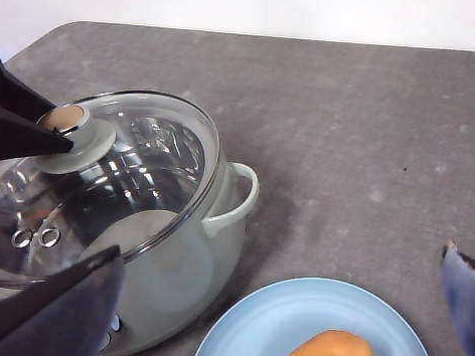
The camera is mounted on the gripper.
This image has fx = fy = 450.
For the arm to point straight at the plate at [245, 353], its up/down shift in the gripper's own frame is 23 cm down.
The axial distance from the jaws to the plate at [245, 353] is 20 cm.
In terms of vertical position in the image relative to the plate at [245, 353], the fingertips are further up.
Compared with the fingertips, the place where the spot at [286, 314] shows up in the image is lower.
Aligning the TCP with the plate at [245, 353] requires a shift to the left.
